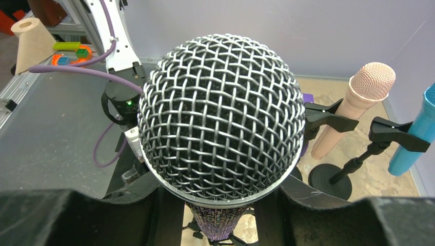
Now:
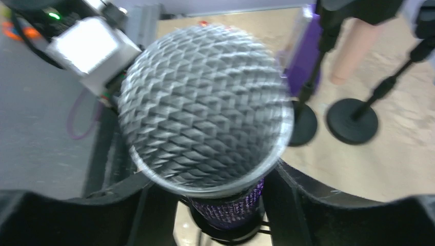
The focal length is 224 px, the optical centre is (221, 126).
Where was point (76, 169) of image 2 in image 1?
[96, 192]
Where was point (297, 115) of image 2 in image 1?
hidden
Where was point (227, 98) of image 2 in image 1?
moved
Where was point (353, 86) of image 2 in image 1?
[335, 153]
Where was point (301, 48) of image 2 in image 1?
hidden
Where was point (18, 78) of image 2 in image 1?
[58, 104]
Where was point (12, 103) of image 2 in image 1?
[50, 125]
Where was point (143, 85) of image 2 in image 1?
moved
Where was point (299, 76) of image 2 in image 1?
hidden
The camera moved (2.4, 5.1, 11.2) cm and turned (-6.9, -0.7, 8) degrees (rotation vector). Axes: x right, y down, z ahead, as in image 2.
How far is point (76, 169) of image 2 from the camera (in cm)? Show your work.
Match in image 1: (96, 192)
Lens distortion: small
With the camera's turn undone = (96, 192) rotated by (6.9, 0.7, -8) degrees = (112, 179)
Shift in x = 112 − 76 = 36 px
Pixels from centre = 112 − 221 = -109 px
Depth = (focal length × move right − pixels from centre × move ahead) ÷ shift = (224 × 2.4 − (-109) × 11.2) ÷ 36 = (537.6 − (-1220.8)) ÷ 36 = 1758.4 ÷ 36 = 48.8 cm
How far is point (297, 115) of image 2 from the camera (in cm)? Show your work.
Match in image 1: hidden, so can't triangulate
Depth ≈ 45.2 cm
